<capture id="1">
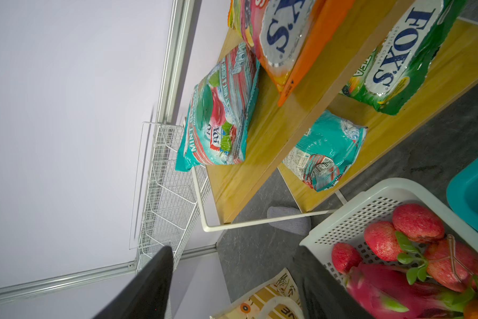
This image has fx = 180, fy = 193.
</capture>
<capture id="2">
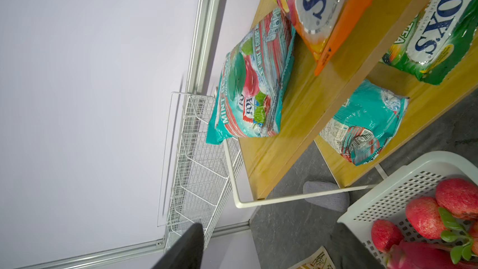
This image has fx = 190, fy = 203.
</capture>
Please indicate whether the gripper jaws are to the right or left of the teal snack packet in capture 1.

left

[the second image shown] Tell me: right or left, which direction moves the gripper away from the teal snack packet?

left

